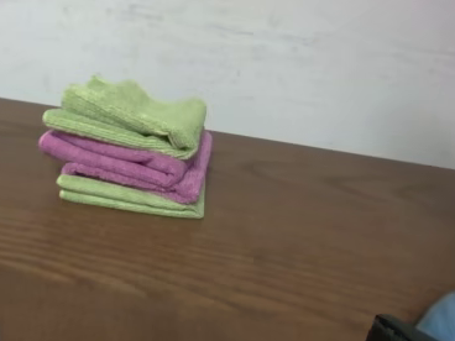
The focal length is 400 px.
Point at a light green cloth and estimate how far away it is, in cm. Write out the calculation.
Pixel: (109, 114)
Opposite edges: (63, 97), (200, 131)
Size in pixels = √((200 - 63)² + (131 - 97)²) = 141 px
True size ≈ 14.0 cm
Depth = focal length × true size / size in pixels = 400 × 14.0 / 141 = 39.7 cm
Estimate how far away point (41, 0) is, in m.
0.604
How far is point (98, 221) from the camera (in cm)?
40.1
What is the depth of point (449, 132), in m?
0.611
